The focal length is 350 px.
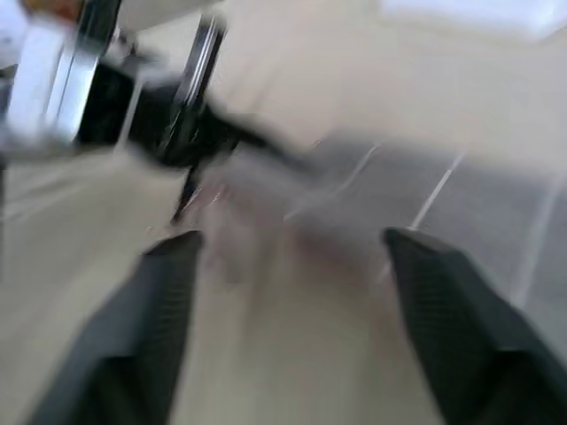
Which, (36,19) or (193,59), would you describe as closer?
(36,19)

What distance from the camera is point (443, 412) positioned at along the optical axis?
7.1 cm

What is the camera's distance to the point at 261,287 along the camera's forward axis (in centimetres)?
18.7

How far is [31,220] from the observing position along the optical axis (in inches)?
12.04

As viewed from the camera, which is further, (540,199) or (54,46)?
(540,199)

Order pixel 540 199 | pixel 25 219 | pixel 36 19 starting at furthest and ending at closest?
1. pixel 25 219
2. pixel 540 199
3. pixel 36 19

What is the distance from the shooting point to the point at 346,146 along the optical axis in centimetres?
25.2

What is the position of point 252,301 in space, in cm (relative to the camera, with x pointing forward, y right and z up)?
(18.3, -1.4, -4.7)

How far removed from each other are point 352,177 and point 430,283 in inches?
5.98

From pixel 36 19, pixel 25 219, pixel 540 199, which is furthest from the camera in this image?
pixel 25 219

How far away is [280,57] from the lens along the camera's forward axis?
0.431m

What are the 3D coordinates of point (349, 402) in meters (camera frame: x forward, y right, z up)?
(0.133, 0.027, -0.073)

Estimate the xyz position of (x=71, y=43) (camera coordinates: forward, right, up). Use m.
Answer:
(0.127, -0.076, 0.062)

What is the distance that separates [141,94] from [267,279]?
11.7cm

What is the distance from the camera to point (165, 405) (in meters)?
0.072

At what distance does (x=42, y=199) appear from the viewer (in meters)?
0.325

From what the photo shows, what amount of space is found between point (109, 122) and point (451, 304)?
17.2 cm

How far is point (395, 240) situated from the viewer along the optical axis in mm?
99

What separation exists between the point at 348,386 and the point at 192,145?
0.140m

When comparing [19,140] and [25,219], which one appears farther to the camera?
[25,219]

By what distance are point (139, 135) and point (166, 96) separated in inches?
0.99

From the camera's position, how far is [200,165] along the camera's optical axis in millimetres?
216
